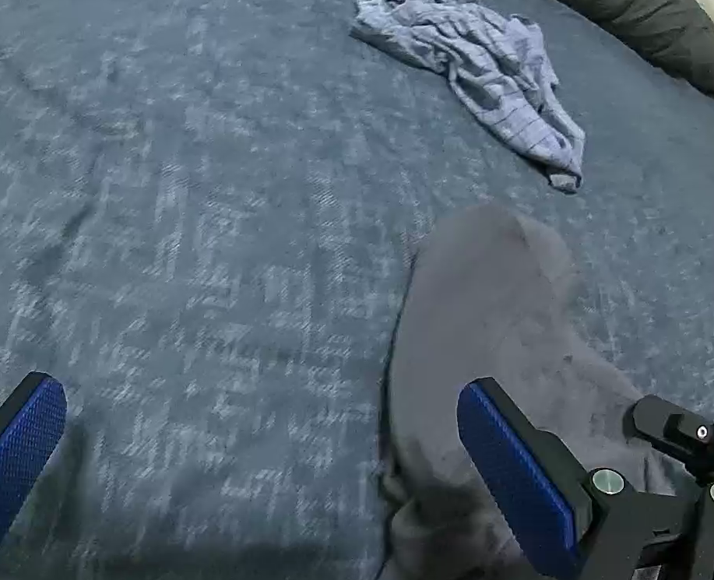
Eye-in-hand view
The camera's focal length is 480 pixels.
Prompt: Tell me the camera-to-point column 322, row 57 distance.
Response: 11.3 inches

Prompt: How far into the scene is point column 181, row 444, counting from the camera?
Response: 5.4 inches

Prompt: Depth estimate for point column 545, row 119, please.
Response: 13.2 inches

